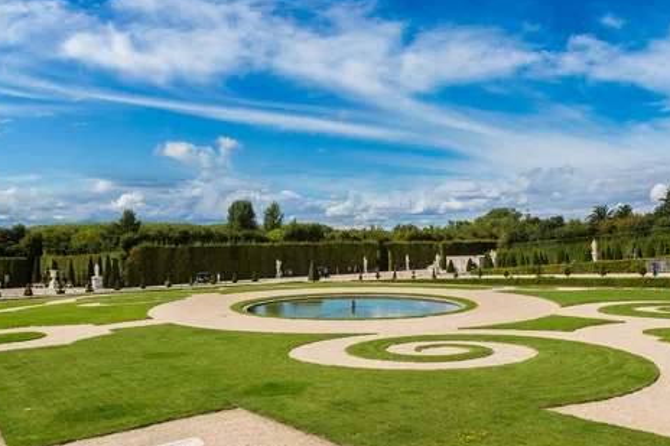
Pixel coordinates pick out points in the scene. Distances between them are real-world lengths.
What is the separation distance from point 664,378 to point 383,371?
539cm

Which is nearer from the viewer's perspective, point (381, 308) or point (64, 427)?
point (64, 427)

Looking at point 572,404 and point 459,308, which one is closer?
point 572,404

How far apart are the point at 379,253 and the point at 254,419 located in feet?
191

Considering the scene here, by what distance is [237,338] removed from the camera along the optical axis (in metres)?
16.7

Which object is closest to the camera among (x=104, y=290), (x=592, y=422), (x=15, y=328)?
(x=592, y=422)

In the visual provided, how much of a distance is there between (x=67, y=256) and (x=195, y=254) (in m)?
15.5

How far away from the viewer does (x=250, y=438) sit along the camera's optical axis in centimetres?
774

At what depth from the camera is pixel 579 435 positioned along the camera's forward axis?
7.26 m

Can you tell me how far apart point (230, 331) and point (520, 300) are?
14.6 meters

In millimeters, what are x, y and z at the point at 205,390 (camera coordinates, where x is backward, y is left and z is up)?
(-10374, 2425, -3155)

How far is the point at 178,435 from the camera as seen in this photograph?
26.2 ft

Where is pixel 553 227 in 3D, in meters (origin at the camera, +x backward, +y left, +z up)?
(-77.29, -30.88, -0.66)

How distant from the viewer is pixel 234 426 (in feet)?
27.2

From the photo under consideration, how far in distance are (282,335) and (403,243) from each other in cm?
5266

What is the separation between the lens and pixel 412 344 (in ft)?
49.3

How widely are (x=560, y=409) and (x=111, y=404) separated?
24.6ft

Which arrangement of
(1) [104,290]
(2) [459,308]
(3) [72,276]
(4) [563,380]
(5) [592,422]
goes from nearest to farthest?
(5) [592,422]
(4) [563,380]
(2) [459,308]
(1) [104,290]
(3) [72,276]

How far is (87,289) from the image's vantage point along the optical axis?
43.8 metres

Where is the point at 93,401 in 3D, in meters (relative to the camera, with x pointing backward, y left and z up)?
(-9.85, 4.29, -3.19)

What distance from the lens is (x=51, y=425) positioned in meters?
8.61

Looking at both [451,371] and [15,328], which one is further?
[15,328]

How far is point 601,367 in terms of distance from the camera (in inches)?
441
